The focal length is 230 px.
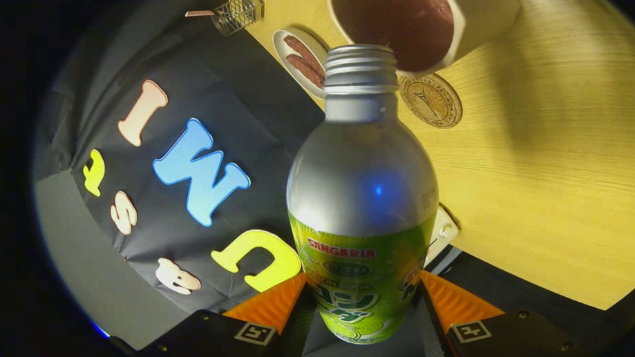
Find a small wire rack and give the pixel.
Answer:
[235,14]

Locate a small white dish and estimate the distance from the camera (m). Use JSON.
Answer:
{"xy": [298, 61], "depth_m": 0.432}

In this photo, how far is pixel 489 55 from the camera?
136 mm

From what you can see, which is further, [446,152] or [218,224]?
[218,224]

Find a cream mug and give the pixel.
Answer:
[423,6]

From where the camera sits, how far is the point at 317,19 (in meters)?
0.281

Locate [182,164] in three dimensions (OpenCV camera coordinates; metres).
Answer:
(-0.476, -0.057, 0.689)

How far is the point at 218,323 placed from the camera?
7.3 centimetres

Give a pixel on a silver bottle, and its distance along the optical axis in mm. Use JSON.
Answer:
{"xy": [361, 189], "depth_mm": 72}

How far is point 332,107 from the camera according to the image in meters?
0.083

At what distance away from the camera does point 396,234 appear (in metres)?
0.075

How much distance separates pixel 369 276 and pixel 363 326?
2.47 inches

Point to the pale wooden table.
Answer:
(572, 168)

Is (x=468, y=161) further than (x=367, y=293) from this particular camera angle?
Yes

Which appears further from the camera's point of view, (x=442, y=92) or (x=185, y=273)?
(x=185, y=273)

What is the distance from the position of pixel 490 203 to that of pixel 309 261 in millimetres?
388

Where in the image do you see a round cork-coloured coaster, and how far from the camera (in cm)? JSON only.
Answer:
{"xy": [431, 101], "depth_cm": 26.3}

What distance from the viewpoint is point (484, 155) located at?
10.05 inches

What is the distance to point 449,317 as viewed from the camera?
2.79 inches

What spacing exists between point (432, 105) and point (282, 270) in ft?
2.508

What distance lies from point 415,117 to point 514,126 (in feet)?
0.557

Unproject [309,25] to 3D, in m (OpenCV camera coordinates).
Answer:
(-0.032, -0.302, 0.309)

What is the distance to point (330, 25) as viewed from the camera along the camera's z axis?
27.5cm
